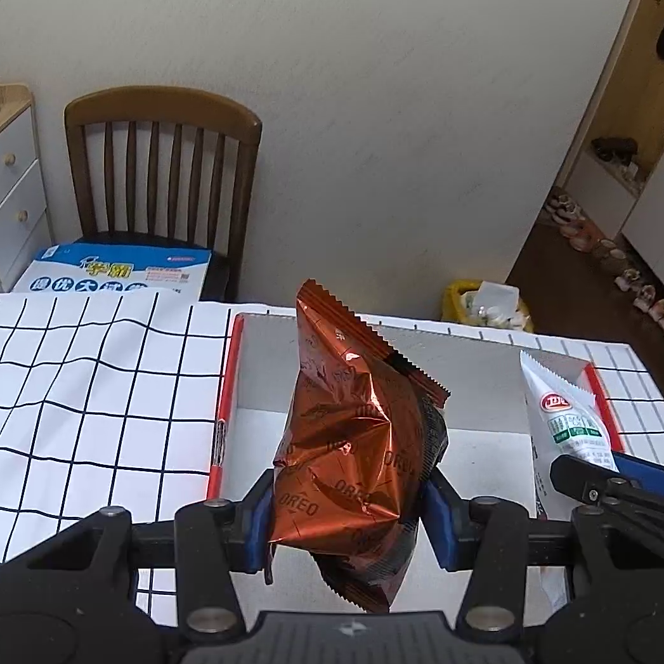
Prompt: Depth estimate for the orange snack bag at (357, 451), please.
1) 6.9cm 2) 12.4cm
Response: 2

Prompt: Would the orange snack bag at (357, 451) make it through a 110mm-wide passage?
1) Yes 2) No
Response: 1

